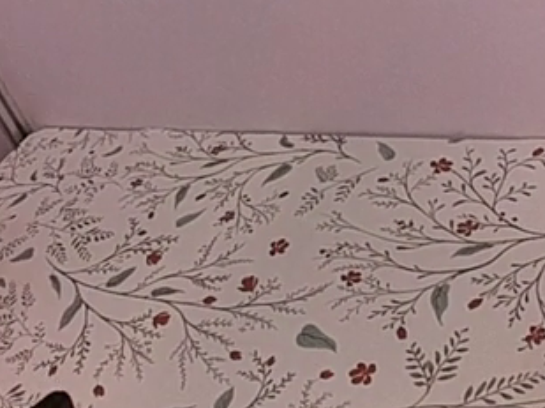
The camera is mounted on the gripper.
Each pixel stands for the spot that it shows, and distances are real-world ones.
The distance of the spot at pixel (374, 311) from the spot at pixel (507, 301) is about 87 mm.
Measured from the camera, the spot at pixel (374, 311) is 394 mm away.
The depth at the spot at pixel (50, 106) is 780 mm.
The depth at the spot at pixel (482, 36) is 415 mm.
